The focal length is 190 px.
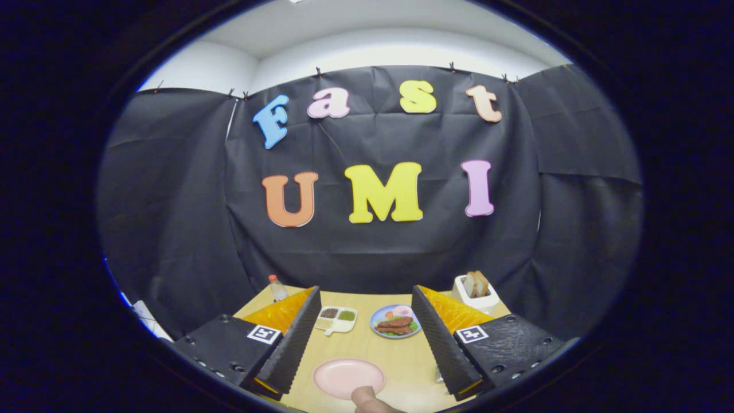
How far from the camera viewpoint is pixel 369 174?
827 mm

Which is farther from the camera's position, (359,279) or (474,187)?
(359,279)

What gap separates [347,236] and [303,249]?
0.255 meters

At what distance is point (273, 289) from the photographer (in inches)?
22.19

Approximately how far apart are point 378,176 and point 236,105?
1.212 m

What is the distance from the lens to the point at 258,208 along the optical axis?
2.872 feet

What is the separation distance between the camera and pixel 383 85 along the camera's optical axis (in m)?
0.765

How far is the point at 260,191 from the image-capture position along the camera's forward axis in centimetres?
86.8

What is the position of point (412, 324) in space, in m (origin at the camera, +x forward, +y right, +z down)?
(0.531, 0.144, 0.475)

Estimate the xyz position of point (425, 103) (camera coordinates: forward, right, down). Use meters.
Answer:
(0.768, 0.272, -0.628)

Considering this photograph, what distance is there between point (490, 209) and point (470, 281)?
17.77 inches

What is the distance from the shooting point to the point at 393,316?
591mm

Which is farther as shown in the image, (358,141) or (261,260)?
(261,260)

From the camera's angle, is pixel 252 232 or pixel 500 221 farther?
pixel 252 232

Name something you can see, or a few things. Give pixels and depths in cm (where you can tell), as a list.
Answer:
- bottle (277,288): 56.9 cm
- pink plate (348,377)
- food plate (395,322): 53.7 cm
- toaster (475,293): 49.6 cm
- divided dish (337,319): 57.6 cm

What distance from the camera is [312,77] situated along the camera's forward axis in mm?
782

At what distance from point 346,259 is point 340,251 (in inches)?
2.13

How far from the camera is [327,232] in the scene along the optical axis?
2.833 ft
